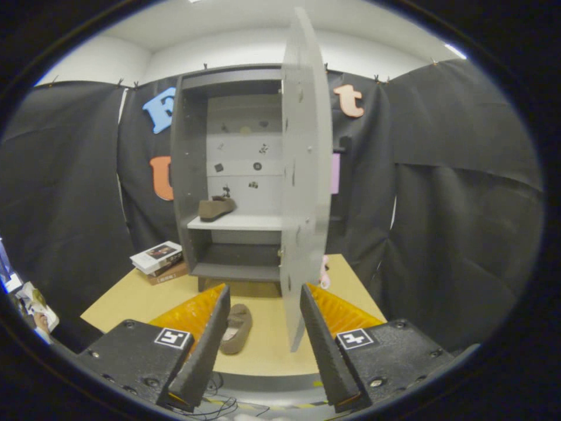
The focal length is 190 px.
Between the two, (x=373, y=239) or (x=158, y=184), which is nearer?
(x=158, y=184)

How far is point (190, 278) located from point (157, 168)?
2.477 ft

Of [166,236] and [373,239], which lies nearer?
[166,236]

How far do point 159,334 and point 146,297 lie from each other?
792 mm

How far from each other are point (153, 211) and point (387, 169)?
5.094ft

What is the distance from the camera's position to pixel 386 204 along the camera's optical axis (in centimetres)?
121.0

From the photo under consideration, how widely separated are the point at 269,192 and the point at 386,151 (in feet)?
3.003

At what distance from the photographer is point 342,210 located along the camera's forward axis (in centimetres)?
120.0

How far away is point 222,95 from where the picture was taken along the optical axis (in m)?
0.670

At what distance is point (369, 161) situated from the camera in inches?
45.02

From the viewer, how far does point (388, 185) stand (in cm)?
117.7

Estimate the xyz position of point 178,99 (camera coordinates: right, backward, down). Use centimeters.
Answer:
(-33.6, -48.1, -44.5)

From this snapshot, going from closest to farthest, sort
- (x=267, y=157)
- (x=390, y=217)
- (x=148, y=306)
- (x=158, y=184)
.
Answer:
(x=148, y=306) < (x=267, y=157) < (x=158, y=184) < (x=390, y=217)

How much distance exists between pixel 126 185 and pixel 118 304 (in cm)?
83.7

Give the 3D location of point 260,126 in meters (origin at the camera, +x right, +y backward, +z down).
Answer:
(-0.079, -0.771, -0.431)

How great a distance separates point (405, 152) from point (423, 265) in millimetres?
805

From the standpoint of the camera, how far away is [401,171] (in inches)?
42.13

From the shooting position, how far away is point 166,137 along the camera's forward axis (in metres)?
0.948

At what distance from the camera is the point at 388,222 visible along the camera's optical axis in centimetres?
124.6

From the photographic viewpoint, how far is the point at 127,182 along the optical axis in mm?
917

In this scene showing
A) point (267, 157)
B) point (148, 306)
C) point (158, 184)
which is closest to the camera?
point (148, 306)

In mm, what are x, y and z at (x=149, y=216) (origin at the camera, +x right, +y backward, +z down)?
(-801, -978, 31)

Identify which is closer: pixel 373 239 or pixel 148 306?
pixel 148 306
